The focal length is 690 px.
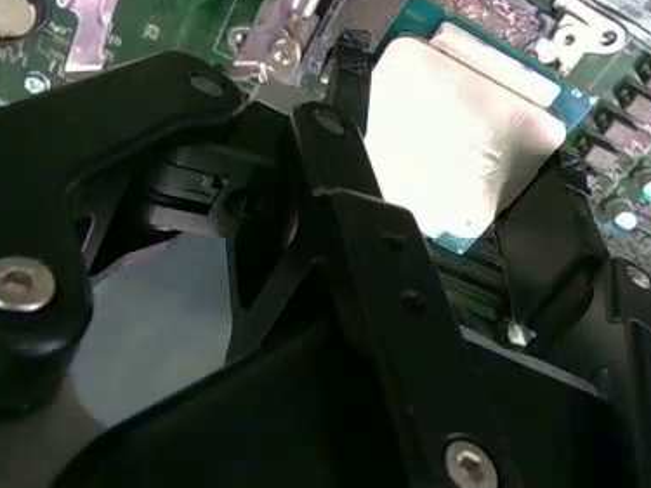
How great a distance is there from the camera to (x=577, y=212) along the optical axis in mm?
130

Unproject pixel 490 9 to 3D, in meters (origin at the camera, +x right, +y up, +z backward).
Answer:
(0.047, 0.067, -0.188)

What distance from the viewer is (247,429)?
0.218 feet

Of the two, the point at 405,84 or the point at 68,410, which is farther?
the point at 405,84

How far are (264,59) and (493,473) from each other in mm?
164

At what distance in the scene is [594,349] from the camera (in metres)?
0.102

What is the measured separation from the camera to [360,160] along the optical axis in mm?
102

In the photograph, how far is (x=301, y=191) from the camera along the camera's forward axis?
0.097 meters

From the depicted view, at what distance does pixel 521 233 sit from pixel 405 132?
0.109 ft

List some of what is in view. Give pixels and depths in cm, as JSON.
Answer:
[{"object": "cpu", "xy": [453, 139], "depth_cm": 14.3}]

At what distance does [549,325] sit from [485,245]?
12.2cm

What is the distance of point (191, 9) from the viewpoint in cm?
20.3

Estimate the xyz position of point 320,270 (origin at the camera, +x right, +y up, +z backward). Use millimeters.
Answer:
(0, -3, -87)

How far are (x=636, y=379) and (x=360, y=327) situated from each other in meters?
0.039

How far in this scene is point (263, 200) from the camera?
109mm

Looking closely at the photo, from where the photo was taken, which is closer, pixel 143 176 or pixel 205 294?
pixel 143 176

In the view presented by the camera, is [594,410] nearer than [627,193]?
Yes

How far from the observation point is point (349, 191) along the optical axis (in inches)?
3.64
